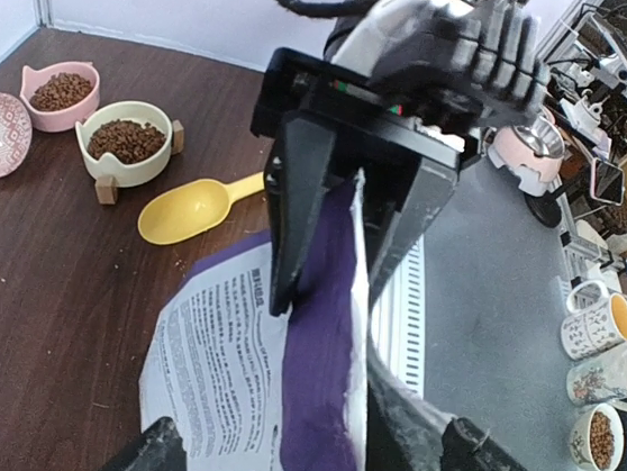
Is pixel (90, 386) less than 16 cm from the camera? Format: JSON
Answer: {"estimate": false}
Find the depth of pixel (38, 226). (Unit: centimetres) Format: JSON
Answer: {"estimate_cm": 39.5}
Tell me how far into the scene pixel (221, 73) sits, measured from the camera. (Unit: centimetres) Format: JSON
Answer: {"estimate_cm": 63.8}
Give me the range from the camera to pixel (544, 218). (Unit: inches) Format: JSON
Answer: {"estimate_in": 27.7}
